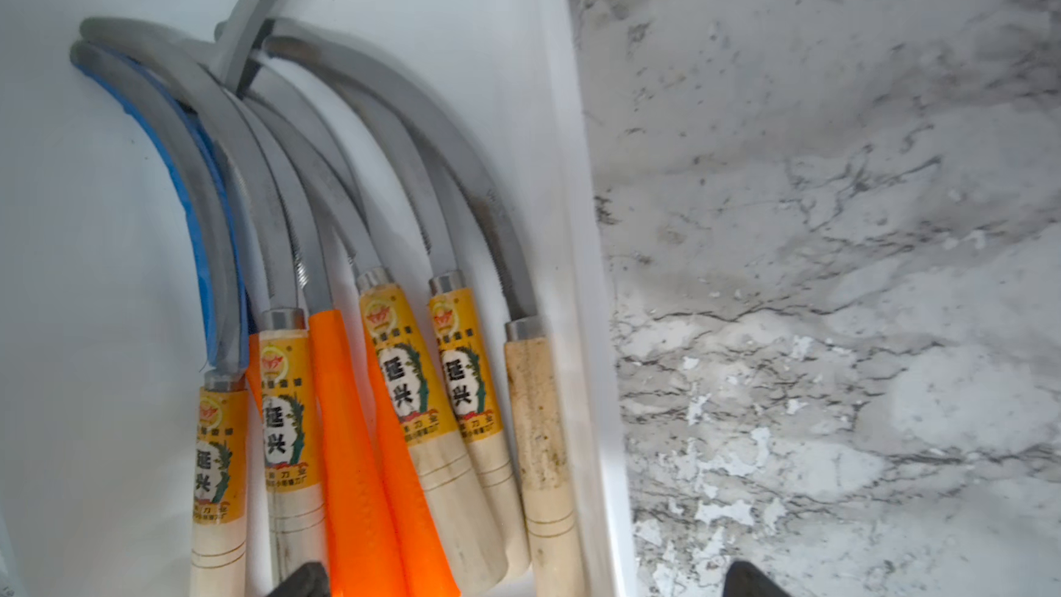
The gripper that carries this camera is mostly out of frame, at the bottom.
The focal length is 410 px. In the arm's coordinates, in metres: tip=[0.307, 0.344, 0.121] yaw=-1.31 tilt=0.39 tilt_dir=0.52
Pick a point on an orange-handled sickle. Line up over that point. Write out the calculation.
Orange-handled sickle: at (367, 561)
Where the gripper would land: (537, 459)
Offset right in the image ~ -0.078 m
Offset up in the image ~ -0.047 m
Image right, in the arm's axes = (cos(yaw), sin(yaw)) = (cos(-1.31), sin(-1.31)) = (0.258, -0.966)
Image up, in the arm's axes = (-sin(yaw), cos(yaw)) = (0.966, 0.258)
Move = offset right * image right + offset up * image up = -0.078 * (0.258, -0.966) + (-0.047) * (0.966, 0.258) = (-0.066, 0.063) m
New position = tip + move = (0.307, 0.344) + (-0.066, 0.063) = (0.241, 0.407) m
Length of the move = sqrt((-0.066)**2 + 0.063**2) = 0.091 m
Lined up to begin with (within 0.02 m)? 0.091 >= 0.02, so no
